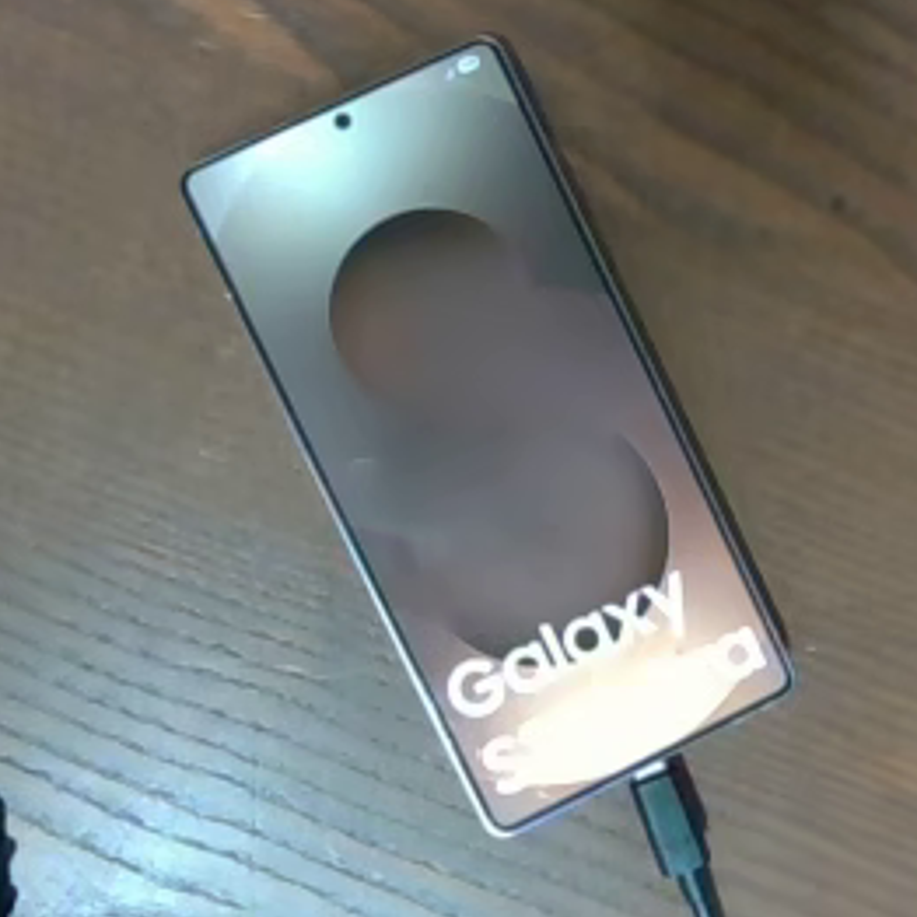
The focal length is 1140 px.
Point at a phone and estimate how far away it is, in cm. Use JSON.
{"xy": [484, 418], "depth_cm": 25.3}
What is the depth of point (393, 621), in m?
0.252
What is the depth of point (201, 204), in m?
0.246
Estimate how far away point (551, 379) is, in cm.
25.5
